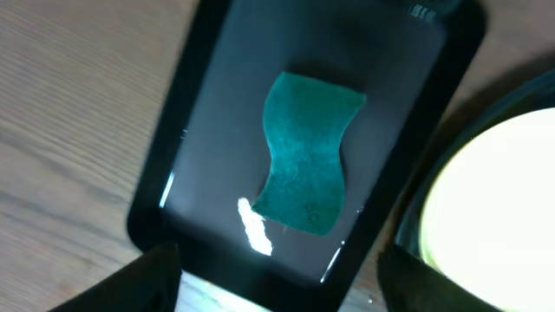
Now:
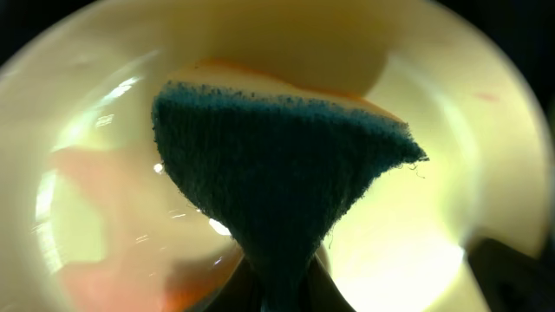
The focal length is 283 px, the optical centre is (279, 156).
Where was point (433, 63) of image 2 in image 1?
out of view
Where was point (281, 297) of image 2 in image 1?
moved
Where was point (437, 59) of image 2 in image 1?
out of view
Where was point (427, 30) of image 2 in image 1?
out of view
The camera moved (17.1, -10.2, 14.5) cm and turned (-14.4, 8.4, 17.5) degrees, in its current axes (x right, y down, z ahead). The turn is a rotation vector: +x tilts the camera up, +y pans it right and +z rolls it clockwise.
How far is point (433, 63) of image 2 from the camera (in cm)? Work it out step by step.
In image 1: out of view, so can't triangulate
Depth by eye ≈ 8.8 cm
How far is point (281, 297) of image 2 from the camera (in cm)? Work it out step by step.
In image 1: it moved, so can't triangulate
Depth by eye ≈ 7.6 cm
